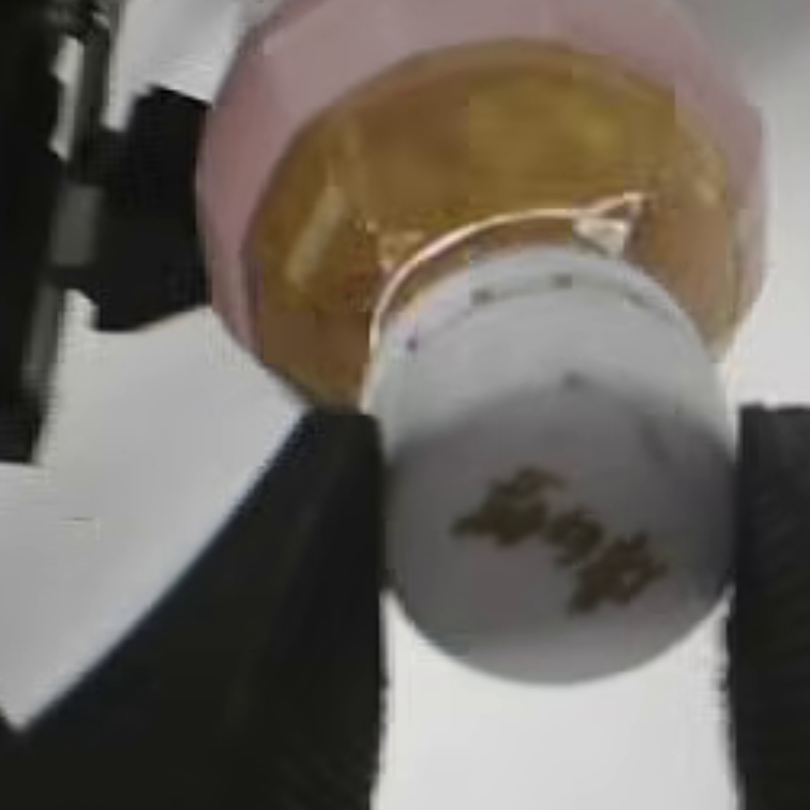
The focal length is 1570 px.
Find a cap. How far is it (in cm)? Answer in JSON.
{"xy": [548, 403], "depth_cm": 11.7}
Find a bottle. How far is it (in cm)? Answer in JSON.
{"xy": [483, 155], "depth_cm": 14.9}
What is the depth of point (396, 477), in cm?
11.9
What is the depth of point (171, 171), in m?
0.226
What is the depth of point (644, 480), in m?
0.119
